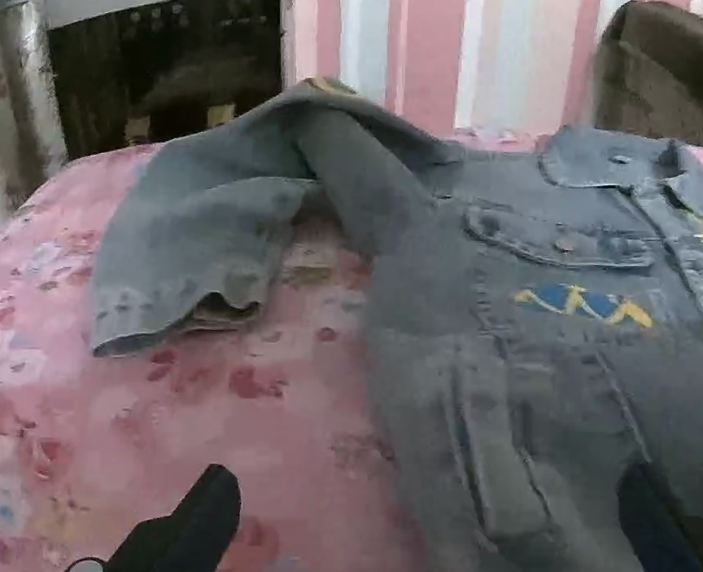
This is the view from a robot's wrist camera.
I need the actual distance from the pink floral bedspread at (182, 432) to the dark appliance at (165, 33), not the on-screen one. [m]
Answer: It comes to 0.584 m.
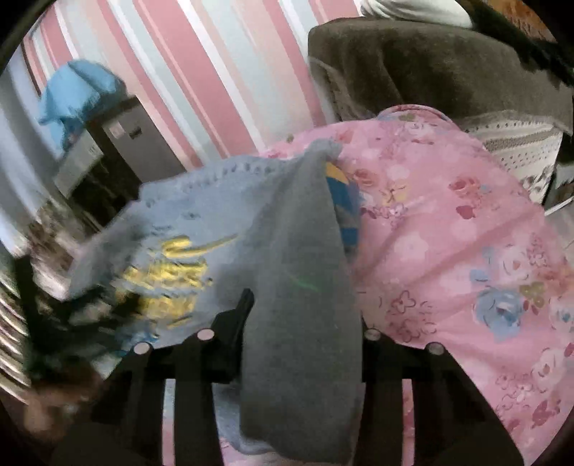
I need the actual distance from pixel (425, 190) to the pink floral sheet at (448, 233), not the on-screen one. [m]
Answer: It comes to 0.053 m.
